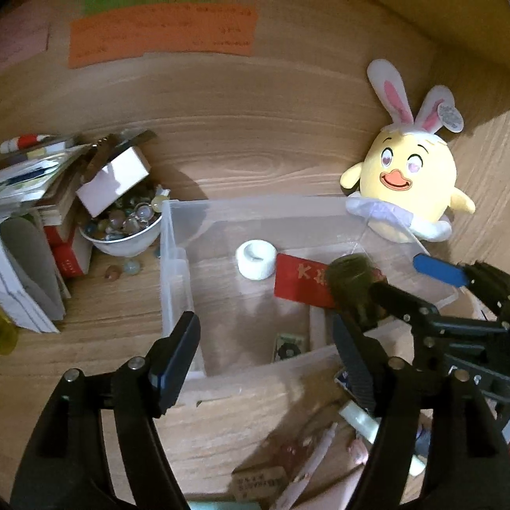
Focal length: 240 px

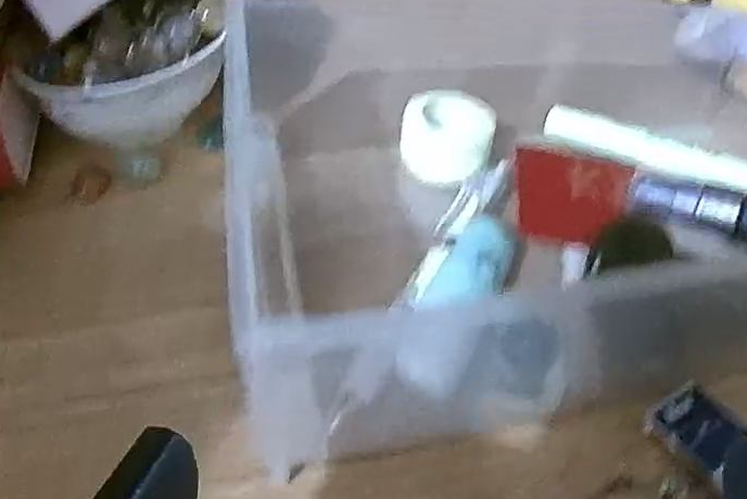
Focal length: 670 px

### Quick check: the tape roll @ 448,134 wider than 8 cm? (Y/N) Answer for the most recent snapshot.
N

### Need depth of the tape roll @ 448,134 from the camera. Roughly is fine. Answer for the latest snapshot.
approx. 27 cm

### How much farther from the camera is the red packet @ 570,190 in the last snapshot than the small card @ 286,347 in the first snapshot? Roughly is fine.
8 cm

